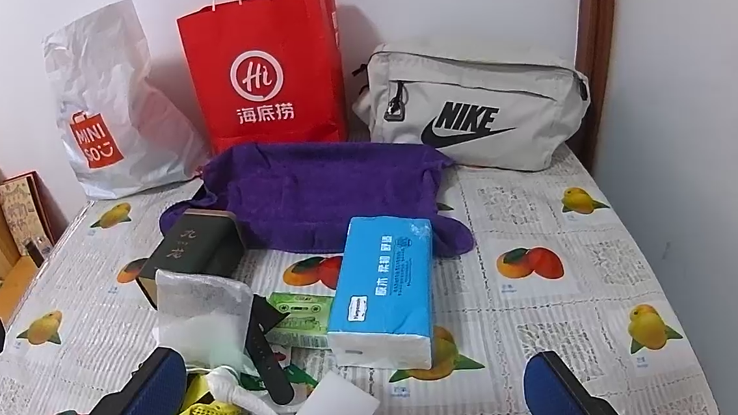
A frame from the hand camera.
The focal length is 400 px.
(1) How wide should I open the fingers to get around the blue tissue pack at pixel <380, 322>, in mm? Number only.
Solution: 85
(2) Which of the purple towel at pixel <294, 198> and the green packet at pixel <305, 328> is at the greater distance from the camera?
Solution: purple towel
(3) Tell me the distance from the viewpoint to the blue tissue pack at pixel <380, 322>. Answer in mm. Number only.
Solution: 332
